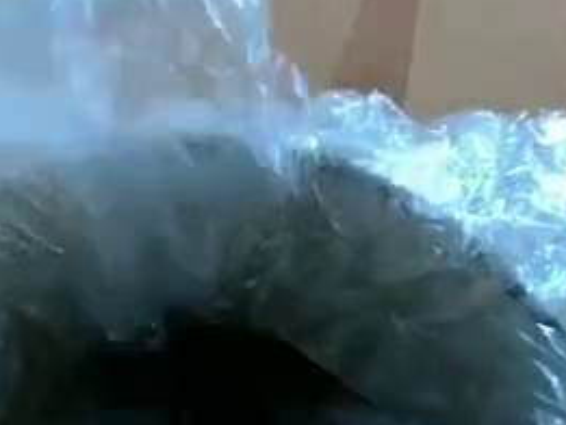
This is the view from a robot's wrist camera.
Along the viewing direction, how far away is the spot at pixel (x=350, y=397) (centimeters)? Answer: 7.4 cm.
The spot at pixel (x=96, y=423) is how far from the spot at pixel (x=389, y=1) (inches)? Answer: 5.0 in.
